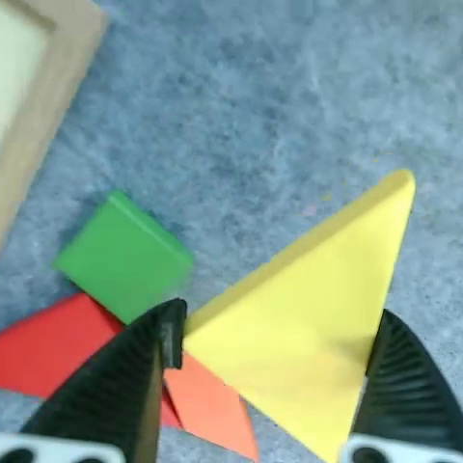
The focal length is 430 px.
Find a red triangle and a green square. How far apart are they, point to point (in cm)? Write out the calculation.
Red triangle: at (29, 357), depth ~ 16.2 cm
Green square: at (123, 259), depth ~ 14.9 cm
Offset across the image ~ 5.3 cm
Depth offset = 16.2 - 14.9 = 1.3 cm
Distance = sqrt(offset across the image**2 + depth offset**2) = sqrt(5.3**2 + 1.3**2) = 5.5 cm
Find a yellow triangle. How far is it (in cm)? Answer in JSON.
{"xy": [286, 337], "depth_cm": 10.9}
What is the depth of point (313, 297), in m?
0.104
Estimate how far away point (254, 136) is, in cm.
14.5
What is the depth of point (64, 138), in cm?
14.5
